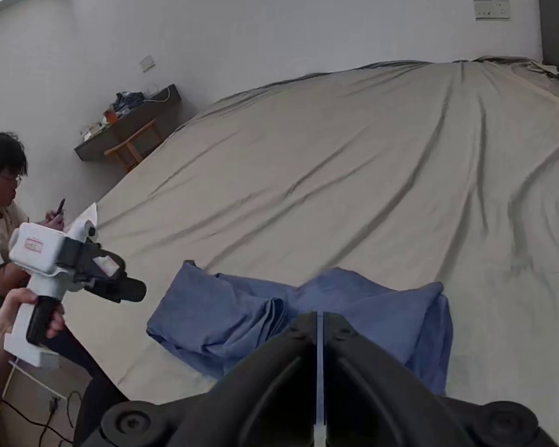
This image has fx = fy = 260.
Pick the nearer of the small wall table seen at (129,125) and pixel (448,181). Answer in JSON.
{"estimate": "pixel (448,181)"}

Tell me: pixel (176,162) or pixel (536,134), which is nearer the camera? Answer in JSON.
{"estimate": "pixel (536,134)"}

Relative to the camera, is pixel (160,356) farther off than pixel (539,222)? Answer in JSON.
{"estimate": true}

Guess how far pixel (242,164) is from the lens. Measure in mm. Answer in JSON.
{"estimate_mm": 743}

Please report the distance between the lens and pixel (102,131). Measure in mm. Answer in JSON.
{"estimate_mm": 1443}

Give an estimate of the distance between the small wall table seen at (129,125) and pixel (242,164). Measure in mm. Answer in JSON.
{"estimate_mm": 1195}

